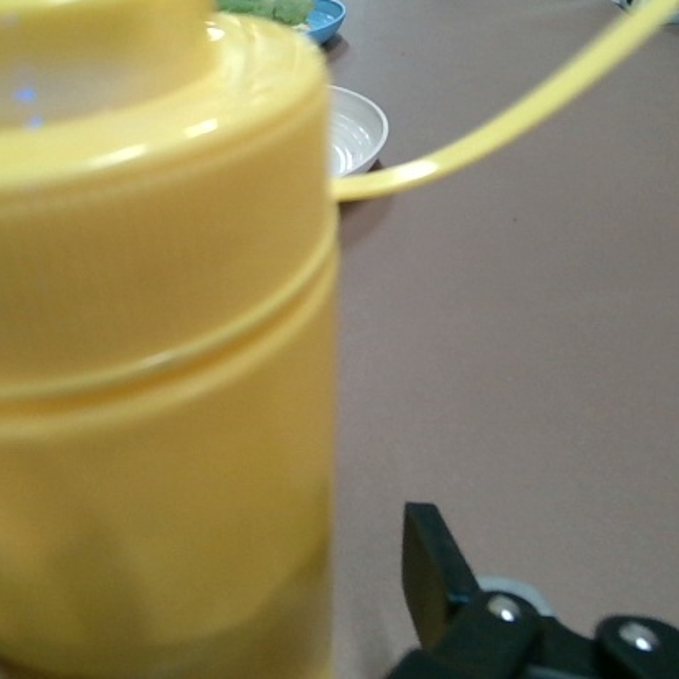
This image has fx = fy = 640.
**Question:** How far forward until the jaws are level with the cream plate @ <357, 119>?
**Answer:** 287 mm or so.

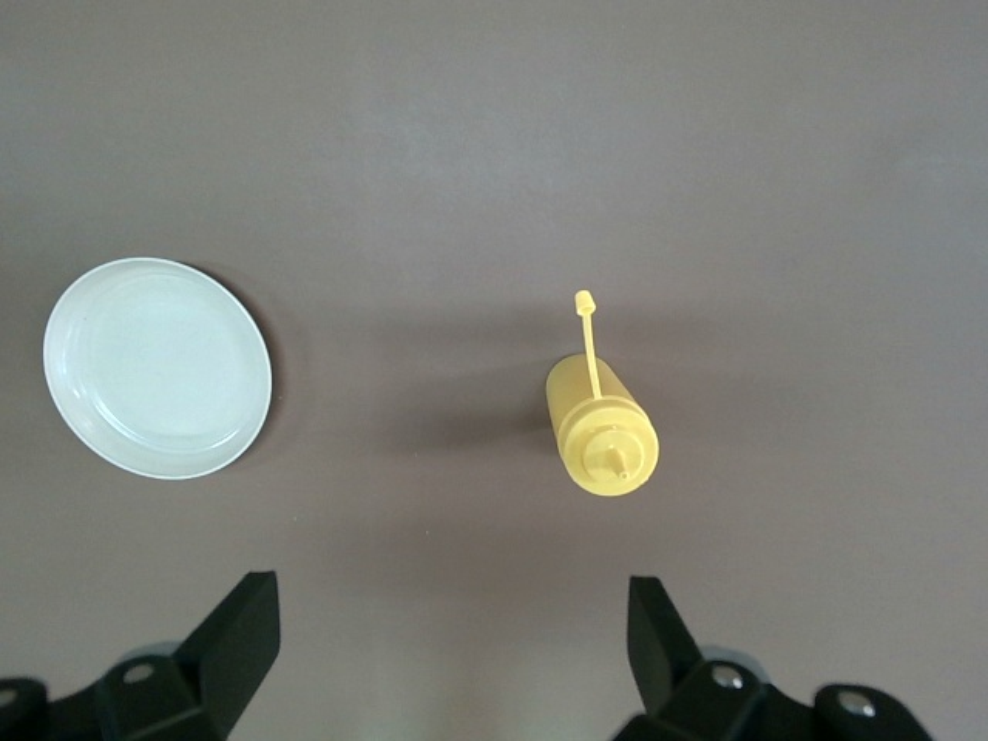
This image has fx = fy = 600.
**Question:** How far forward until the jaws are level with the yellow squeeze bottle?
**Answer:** 210 mm or so.

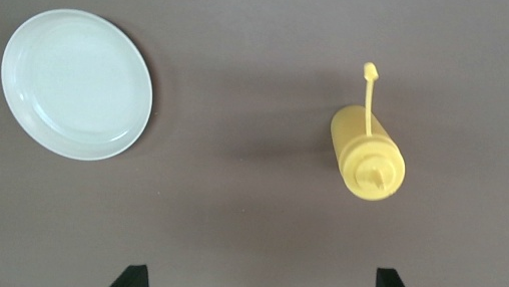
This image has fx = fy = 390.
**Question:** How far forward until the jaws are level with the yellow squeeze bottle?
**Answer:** 209 mm or so.

